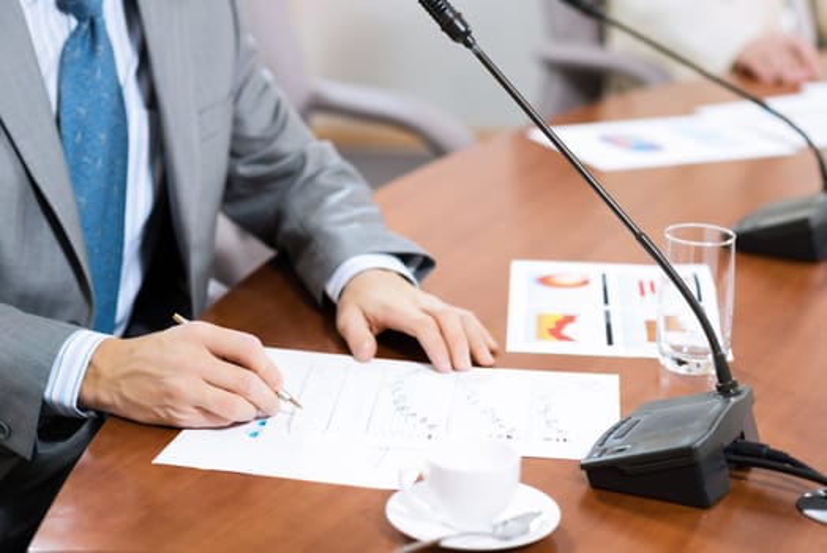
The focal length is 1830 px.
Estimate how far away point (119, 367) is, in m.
1.47
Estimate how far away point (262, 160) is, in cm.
192.0
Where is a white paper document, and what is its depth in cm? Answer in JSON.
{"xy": [400, 419], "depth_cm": 146.5}
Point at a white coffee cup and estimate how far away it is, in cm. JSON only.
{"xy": [469, 481], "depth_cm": 125.1}
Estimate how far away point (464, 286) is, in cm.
176.8
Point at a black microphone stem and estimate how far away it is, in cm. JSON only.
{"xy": [622, 215], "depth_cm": 142.3}
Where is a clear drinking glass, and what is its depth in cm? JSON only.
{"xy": [707, 288], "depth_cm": 161.0}
